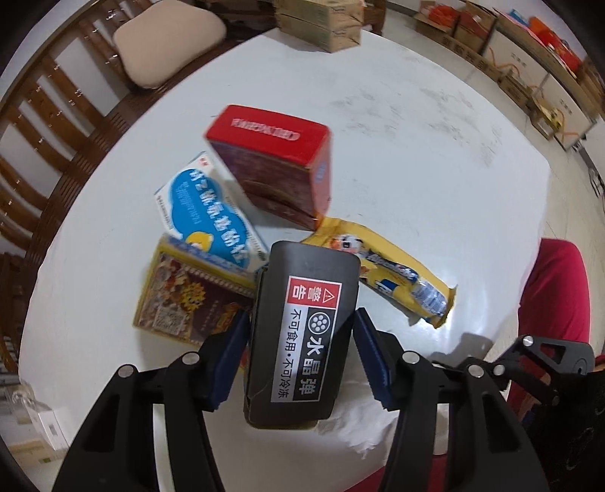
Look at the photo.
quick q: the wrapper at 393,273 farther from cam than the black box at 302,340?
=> yes
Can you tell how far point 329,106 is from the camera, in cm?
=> 19.1
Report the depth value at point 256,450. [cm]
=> 13.5
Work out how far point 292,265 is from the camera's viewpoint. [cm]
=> 10.5
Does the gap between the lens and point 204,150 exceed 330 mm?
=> no
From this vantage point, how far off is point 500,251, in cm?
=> 15.0
